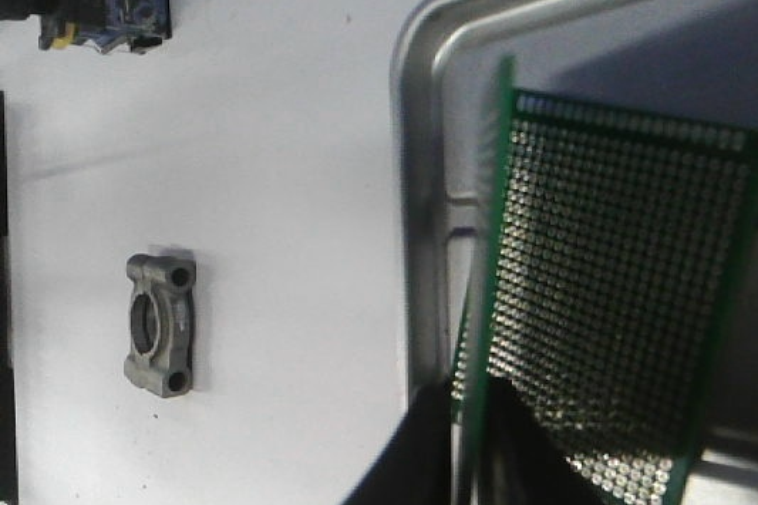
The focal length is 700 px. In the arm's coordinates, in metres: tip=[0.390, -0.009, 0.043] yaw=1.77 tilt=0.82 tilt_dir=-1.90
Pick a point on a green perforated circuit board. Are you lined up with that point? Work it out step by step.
Green perforated circuit board: pixel (626, 288)
Going straight down, the gripper lands at: (594, 397)
Error right in the picture ≈ 0.008 m
Error up in the picture ≈ 0.023 m
Picture right, in the arm's axes = (cos(yaw), sin(yaw)) = (cos(1.77), sin(1.77)) = (-0.198, 0.980)
Picture up, in the arm's axes = (-sin(yaw), cos(yaw)) = (-0.980, -0.198)
Move = error right * picture right + error up * picture up = 0.008 * (-0.198, 0.980) + 0.023 * (-0.980, -0.198) = (-0.024, 0.003) m
Goal = tip + move = (0.390, -0.009) + (-0.024, 0.003) = (0.366, -0.006) m
Length of the move = sqrt((-0.024)^2 + 0.003^2) = 0.024 m
Lined up (within 0.02 m)? 0.024 >= 0.02, so no
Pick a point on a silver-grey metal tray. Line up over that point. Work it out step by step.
Silver-grey metal tray: pixel (428, 131)
Going straight down, the gripper lands at: (594, 397)
Error right in the picture ≈ -0.045 m
Error up in the picture ≈ 0.061 m
Picture right, in the arm's axes = (cos(yaw), sin(yaw)) = (cos(1.77), sin(1.77)) = (-0.198, 0.980)
Picture up, in the arm's axes = (-sin(yaw), cos(yaw)) = (-0.980, -0.198)
Move = error right * picture right + error up * picture up = -0.045 * (-0.198, 0.980) + 0.061 * (-0.980, -0.198) = (-0.051, -0.056) m
Goal = tip + move = (0.390, -0.009) + (-0.051, -0.056) = (0.339, -0.065) m
Length of the move = sqrt((-0.051)^2 + (-0.056)^2) = 0.076 m
Lined up before the move (within 0.02 m)? 0.076 >= 0.02, so no
